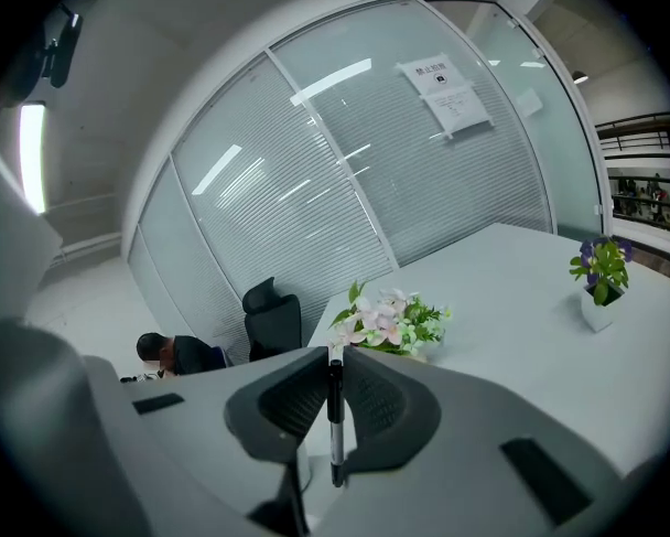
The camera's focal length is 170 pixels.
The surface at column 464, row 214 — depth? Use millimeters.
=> 703 millimeters
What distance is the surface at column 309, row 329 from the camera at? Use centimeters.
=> 109.1 centimeters
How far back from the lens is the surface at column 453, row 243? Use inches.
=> 29.8 inches
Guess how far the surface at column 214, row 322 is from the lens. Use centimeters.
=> 134.0 centimeters
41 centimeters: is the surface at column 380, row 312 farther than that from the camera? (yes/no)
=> no
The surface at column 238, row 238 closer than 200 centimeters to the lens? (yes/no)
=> yes
